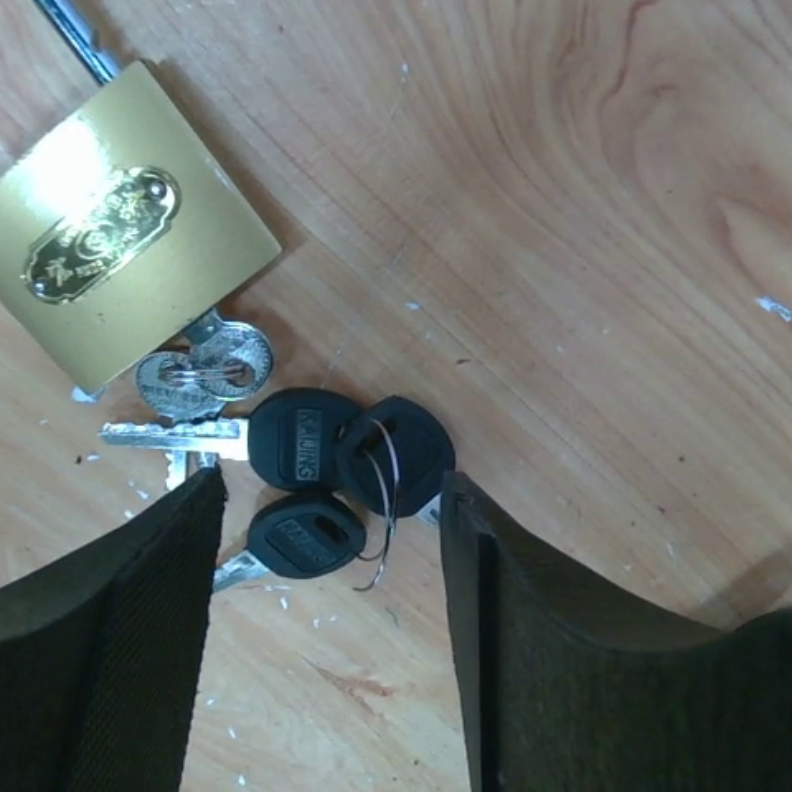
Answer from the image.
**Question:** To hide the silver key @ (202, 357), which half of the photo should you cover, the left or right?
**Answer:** Left.

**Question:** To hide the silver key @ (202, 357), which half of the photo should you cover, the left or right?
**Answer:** Left.

